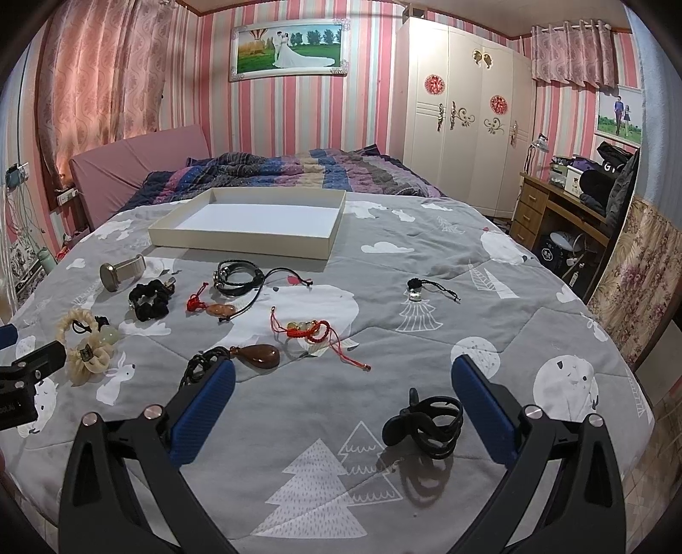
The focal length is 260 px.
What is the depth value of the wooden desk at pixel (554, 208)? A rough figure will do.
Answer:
153cm.
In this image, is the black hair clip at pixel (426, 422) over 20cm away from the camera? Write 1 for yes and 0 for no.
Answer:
0
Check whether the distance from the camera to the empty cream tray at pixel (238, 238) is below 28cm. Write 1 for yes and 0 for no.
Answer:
0
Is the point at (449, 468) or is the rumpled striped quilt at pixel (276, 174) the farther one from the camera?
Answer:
The rumpled striped quilt at pixel (276, 174).
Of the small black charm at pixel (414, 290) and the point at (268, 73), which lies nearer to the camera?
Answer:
The small black charm at pixel (414, 290).
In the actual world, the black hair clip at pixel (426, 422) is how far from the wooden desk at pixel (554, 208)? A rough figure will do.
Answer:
227cm.
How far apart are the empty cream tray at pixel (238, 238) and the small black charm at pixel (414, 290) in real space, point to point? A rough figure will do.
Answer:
25cm.
